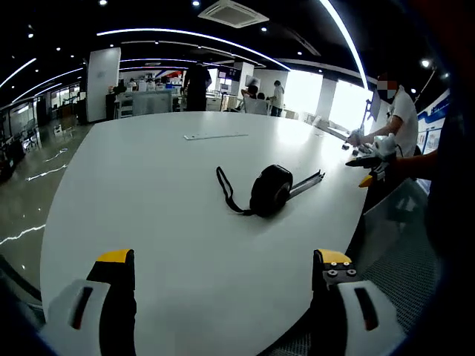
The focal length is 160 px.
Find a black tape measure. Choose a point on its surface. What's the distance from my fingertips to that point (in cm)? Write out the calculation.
Where the fingertips would meet: at (236, 254), depth ≈ 11.6 cm
Black tape measure: at (272, 189), depth ≈ 25.8 cm
Forward = object depth − fingertip depth = 25.8 − 11.6 = 14.2 cm
Right of the fingertips ≈ 6.6 cm
Down from the fingertips ≈ -4.5 cm
Total distance = √(forward² + right² + down²) = √(14.2² + 6.6² + (-4.5)²) = 16.3 cm
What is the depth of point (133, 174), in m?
0.320
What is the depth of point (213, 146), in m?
0.534
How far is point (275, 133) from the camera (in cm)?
87.7
